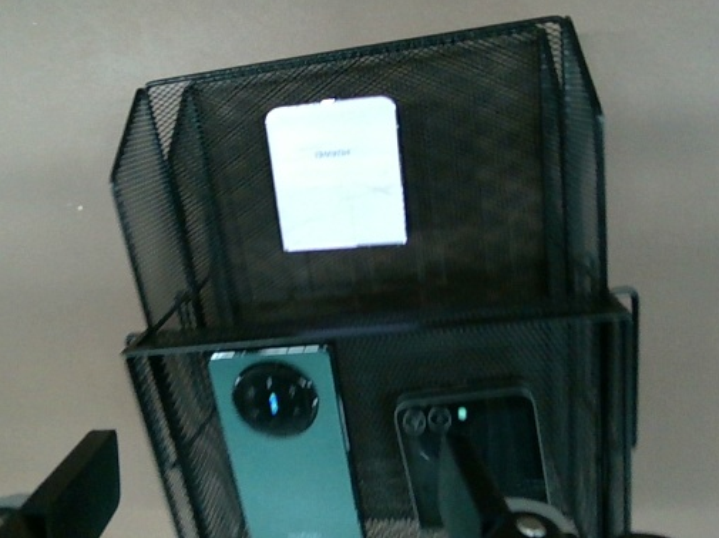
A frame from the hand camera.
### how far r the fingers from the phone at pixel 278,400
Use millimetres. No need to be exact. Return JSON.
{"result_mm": 142}

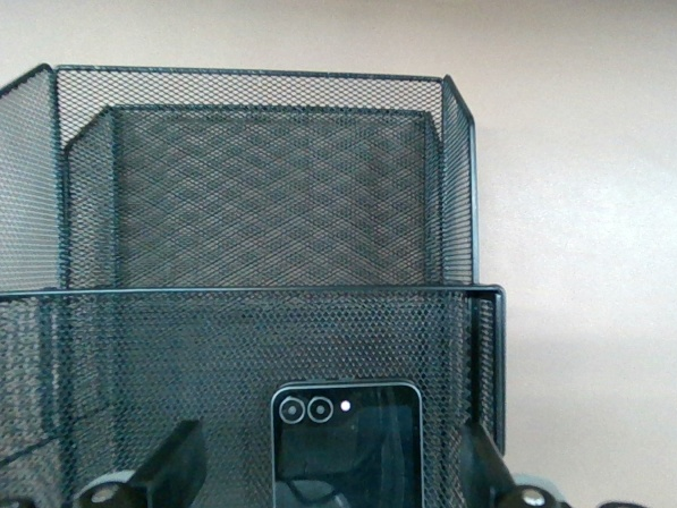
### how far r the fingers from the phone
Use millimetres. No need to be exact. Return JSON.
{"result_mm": 51}

